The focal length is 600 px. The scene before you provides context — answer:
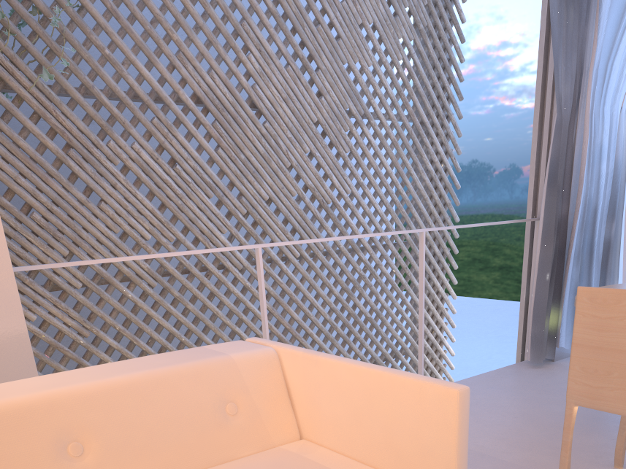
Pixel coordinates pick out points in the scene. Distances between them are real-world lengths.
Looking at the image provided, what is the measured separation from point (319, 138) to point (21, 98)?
1.61 meters

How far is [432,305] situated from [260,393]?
380 centimetres

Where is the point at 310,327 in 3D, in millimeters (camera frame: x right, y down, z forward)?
(-14, 560, 3834)

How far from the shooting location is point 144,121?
307 cm

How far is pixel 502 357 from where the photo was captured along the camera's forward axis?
793cm

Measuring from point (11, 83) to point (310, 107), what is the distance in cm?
159

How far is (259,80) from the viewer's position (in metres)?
3.53

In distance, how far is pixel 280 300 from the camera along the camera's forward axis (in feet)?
11.8

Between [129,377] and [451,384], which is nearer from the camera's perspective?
[451,384]

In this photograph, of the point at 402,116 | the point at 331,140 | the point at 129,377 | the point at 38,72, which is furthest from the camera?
the point at 402,116

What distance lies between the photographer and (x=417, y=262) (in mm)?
4559

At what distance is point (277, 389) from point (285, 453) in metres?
0.12

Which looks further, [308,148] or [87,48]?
[308,148]

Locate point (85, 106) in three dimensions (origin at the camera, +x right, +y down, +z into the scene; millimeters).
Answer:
(-955, -498, 2888)

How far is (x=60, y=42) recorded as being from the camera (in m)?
2.90

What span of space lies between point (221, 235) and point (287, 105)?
82 centimetres

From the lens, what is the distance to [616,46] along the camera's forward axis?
2.06 metres

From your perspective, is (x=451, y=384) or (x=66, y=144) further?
(x=66, y=144)

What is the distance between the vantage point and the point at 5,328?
109cm

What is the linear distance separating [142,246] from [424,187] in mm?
2334

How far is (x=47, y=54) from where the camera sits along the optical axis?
286cm

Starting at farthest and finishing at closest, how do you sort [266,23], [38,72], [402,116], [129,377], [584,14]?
[402,116]
[266,23]
[38,72]
[584,14]
[129,377]

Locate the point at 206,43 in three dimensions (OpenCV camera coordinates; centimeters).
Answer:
(-51, -85, 340)
